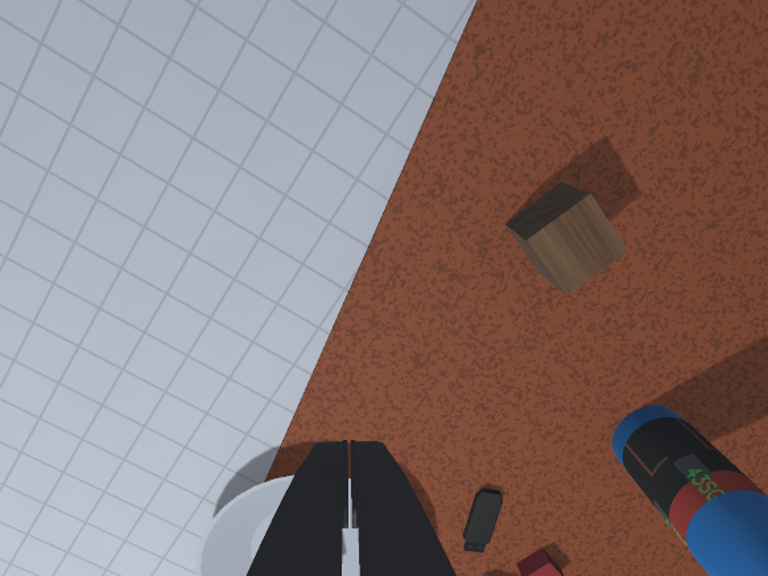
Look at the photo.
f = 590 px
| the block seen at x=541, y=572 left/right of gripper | right |
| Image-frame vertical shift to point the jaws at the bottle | down |
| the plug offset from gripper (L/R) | right 9.3 cm |
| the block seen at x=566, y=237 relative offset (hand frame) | right 11.5 cm, up 1.6 cm, forward 17.4 cm |
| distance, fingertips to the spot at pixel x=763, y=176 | 32.7 cm |
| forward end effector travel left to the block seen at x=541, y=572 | 20.6 cm |
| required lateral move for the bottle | right |
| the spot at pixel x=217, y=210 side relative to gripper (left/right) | left |
